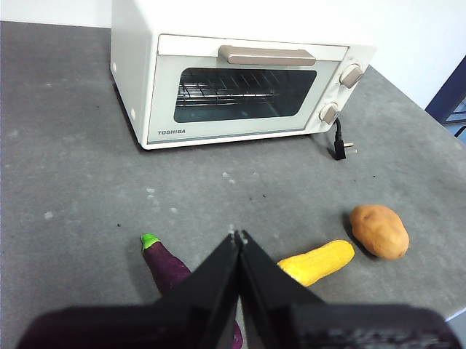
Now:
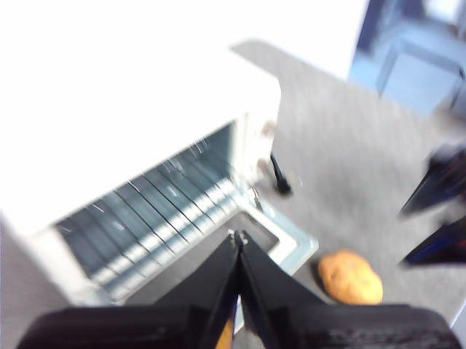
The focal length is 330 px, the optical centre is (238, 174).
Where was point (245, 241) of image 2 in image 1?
on the gripper
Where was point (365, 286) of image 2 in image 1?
[394, 232]
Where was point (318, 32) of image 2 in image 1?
[401, 71]
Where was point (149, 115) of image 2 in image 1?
[268, 12]
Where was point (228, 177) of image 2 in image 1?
[297, 114]
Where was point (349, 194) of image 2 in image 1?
[395, 181]
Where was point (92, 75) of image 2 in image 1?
out of view
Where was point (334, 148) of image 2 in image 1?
[392, 145]
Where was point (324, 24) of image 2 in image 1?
[409, 66]
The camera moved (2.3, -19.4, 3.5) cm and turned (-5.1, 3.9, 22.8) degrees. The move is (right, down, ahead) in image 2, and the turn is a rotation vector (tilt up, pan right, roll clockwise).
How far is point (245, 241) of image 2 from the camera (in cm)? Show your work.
Match in image 1: it moves with the camera, so can't triangulate
Depth by eye ≈ 11.8 cm
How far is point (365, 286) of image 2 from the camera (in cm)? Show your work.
Match in image 1: (394, 232)
Lens distortion: small
Corrected for the turn = (394, 232) rotated by (5.1, -3.9, -22.8) degrees = (372, 143)
Disparity in y = 143 − 286 = -143 px
Pixels from centre = 143 − 174 = -31 px
Depth = (focal length × move down − pixels from centre × move ahead) / disparity = (330 × (-19.4) − (-31) × 3.5) / (-143) = (-6402 − (-108.5)) / (-143) = -6293.5 / (-143) = 44.0 cm
